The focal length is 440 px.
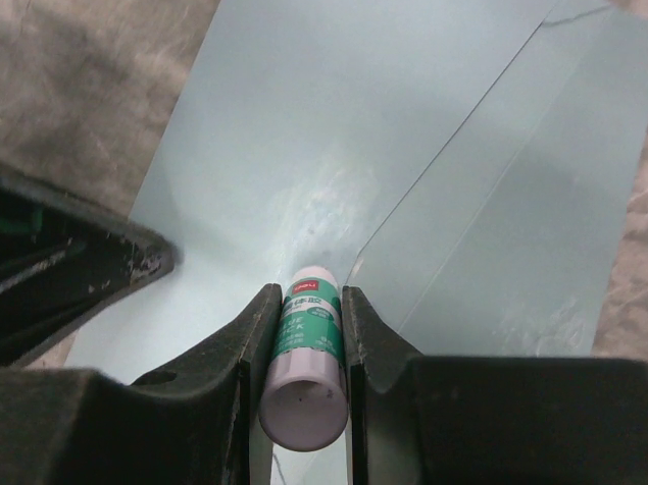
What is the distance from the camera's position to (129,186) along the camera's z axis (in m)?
0.166

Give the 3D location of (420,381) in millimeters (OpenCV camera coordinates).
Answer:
(8, 12, 37)

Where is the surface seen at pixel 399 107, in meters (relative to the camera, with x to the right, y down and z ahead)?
(0.026, -0.046, 0.150)

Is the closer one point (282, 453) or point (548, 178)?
point (548, 178)

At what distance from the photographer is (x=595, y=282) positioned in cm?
16.0

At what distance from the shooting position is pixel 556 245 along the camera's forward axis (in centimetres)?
15.8

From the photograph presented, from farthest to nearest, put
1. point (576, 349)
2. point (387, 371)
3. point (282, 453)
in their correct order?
1. point (282, 453)
2. point (576, 349)
3. point (387, 371)

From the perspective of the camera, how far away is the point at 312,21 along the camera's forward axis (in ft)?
0.477

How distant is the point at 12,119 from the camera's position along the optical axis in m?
0.163

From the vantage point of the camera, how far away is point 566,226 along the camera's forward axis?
15.5 cm

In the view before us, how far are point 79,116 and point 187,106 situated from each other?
41 millimetres

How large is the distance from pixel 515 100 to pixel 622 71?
0.115 ft

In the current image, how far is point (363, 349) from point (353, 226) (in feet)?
0.256

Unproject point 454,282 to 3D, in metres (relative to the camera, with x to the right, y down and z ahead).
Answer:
(0.049, 0.015, 0.164)

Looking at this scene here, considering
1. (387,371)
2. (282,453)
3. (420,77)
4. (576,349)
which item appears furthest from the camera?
(282,453)

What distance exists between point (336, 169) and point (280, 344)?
71mm

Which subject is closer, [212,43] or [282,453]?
[212,43]

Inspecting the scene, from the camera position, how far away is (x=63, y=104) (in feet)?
0.524

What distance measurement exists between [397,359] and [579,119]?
0.115m

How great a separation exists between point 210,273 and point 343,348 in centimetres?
7.5

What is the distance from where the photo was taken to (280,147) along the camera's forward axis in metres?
0.157

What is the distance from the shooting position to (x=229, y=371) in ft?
0.251
